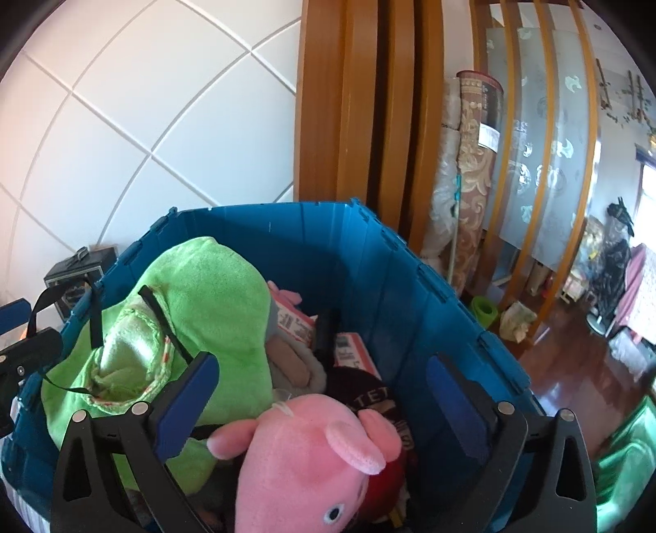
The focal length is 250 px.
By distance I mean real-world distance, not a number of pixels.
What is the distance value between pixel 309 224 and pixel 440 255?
0.632m

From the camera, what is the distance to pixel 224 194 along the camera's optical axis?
0.647 metres

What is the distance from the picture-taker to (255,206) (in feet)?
1.545

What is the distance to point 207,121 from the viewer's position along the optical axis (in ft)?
1.691

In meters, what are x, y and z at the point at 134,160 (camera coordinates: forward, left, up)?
(0.477, 0.521, 0.322)

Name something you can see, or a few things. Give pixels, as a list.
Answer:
- pink pig plush [312, 455]

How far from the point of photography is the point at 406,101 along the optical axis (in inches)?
22.37

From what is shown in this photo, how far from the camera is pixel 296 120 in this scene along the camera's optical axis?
1.825 ft

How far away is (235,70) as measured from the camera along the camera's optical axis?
0.460m

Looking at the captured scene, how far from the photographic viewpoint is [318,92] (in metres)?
0.515

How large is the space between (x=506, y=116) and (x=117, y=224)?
1482 millimetres

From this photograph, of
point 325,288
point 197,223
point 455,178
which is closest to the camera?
point 197,223

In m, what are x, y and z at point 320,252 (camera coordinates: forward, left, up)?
(0.537, 0.013, 0.057)

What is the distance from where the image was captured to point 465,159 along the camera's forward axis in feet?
2.467

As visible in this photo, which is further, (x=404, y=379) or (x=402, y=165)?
(x=402, y=165)

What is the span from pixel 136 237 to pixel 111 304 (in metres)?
0.508

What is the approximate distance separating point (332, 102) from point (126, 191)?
0.615 m

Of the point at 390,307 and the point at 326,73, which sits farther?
the point at 326,73
